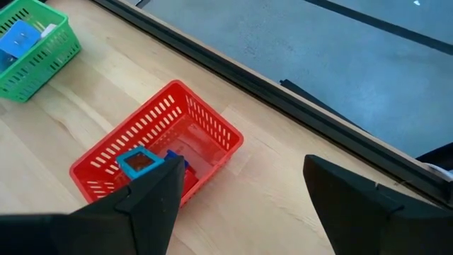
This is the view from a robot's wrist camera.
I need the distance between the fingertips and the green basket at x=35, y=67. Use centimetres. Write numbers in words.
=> Thirty-eight centimetres.
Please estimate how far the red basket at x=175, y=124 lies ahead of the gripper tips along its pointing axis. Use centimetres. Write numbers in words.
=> Nineteen centimetres.
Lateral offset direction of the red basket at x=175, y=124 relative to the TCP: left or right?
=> Left.
